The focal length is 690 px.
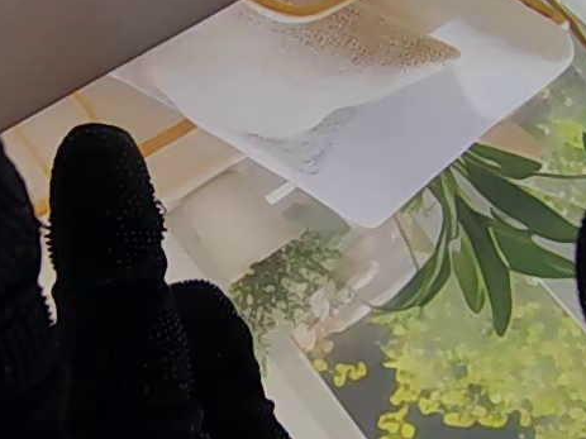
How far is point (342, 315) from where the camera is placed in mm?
493

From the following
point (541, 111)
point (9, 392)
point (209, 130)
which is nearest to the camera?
point (9, 392)

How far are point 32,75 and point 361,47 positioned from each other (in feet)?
0.92

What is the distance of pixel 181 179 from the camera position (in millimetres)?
497

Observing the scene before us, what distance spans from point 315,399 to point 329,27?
299 millimetres

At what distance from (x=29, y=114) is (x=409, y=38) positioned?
318 millimetres

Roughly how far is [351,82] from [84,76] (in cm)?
21.1

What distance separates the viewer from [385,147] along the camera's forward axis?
553mm

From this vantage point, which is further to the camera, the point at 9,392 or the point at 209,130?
the point at 209,130

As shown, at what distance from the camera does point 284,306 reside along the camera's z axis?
484mm

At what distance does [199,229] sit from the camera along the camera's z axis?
19.16 inches

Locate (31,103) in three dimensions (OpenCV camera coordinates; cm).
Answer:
(-18.5, -8.3, 46.6)

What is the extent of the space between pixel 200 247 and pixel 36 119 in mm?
154

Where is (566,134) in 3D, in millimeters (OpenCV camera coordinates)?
(204, -68, 609)

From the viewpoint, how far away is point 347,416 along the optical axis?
1.545 ft

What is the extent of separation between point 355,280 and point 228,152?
0.413ft

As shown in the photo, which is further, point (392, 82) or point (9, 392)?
point (392, 82)

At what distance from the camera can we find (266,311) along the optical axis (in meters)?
0.48

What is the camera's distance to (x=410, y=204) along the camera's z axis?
53.9 centimetres

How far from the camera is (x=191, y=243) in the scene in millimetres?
481

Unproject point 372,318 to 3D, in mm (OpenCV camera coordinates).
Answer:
(49, 66, 499)

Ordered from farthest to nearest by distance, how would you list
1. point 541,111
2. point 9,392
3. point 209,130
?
point 541,111 > point 209,130 > point 9,392
